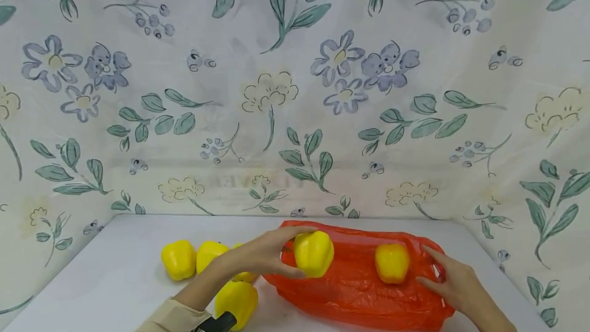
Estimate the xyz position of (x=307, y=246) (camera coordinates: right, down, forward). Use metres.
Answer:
(0.022, 0.157, 0.505)

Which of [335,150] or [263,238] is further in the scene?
[335,150]

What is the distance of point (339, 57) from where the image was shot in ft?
1.990

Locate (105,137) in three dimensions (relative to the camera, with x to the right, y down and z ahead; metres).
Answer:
(-0.469, -0.078, 0.709)

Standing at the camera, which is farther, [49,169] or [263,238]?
[49,169]

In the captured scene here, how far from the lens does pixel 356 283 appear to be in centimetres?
60.7

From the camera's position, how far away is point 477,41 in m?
0.567

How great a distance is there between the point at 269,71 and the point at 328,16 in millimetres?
162

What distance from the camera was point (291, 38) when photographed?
600 millimetres

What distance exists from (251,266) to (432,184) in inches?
20.84

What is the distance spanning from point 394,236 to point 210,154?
0.480 metres

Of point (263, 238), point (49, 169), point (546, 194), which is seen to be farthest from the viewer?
point (49, 169)

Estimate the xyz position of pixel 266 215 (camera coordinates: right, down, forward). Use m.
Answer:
(-0.084, 0.159, 0.836)

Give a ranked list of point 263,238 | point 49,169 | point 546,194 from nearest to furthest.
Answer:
point 263,238
point 546,194
point 49,169

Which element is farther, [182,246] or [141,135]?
[141,135]

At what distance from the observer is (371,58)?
618mm

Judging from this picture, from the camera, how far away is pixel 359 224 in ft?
2.739

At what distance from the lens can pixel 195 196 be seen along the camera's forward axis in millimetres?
795

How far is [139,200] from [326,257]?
589mm

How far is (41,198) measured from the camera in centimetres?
60.6

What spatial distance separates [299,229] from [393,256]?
23.5 cm

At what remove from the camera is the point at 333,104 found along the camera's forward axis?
668 mm

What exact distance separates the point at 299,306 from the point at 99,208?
60.0 centimetres
